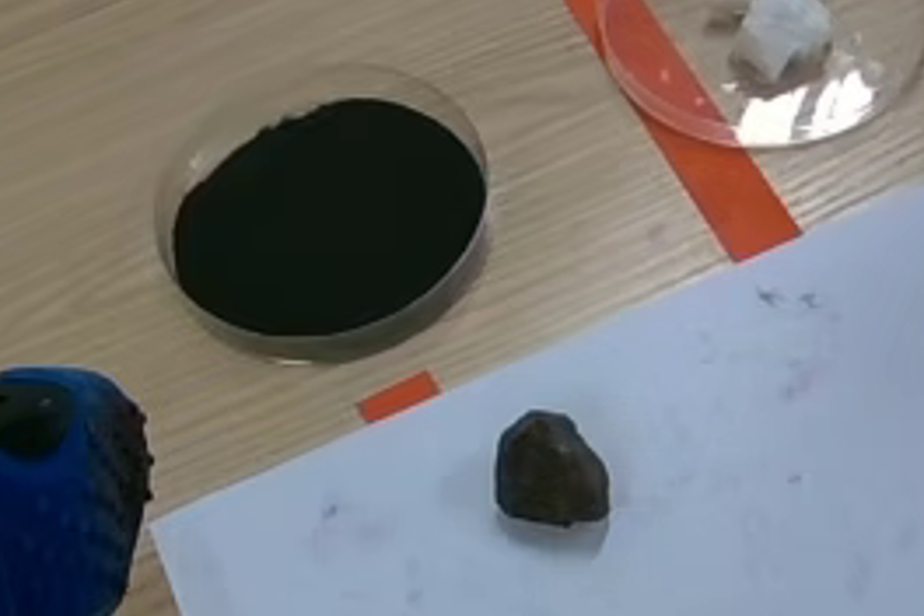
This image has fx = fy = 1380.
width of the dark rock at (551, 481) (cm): 2.6
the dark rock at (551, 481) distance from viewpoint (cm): 31.4
